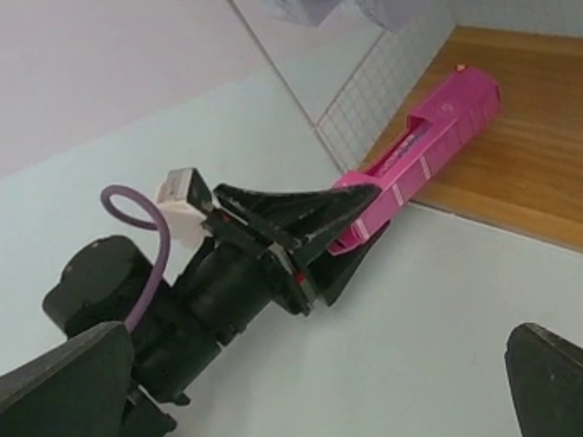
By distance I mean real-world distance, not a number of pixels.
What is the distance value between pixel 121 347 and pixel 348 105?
0.543 m

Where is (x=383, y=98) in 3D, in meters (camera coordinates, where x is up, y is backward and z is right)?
(0.115, -0.641, 0.090)

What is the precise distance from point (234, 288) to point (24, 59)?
0.477 meters

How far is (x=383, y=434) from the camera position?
1.474ft

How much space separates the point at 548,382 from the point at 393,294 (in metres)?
0.393

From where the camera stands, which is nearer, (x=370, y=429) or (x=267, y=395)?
(x=370, y=429)

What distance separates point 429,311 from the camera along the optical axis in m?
0.486

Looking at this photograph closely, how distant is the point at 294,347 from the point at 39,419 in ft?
1.423

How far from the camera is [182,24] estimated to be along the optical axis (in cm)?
73.5

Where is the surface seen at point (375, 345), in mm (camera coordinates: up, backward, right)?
(-96, -492, 64)

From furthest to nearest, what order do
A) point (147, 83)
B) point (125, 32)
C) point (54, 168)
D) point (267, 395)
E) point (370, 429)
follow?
point (54, 168) > point (147, 83) > point (125, 32) > point (267, 395) > point (370, 429)

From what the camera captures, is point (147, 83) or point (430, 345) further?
point (147, 83)

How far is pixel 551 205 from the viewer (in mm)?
470

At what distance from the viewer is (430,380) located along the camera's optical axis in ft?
1.490

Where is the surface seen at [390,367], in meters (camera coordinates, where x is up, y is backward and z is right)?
(-0.110, -0.476, 0.073)

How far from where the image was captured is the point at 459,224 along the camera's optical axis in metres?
0.516

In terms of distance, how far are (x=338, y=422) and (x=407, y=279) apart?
0.402ft

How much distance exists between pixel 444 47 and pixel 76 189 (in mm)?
472

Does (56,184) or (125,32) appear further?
(56,184)

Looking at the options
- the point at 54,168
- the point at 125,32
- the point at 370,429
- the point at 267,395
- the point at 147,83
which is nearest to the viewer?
the point at 370,429

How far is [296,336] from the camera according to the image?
1.749ft

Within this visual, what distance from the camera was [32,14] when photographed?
0.730m

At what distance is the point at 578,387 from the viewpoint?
10.5cm
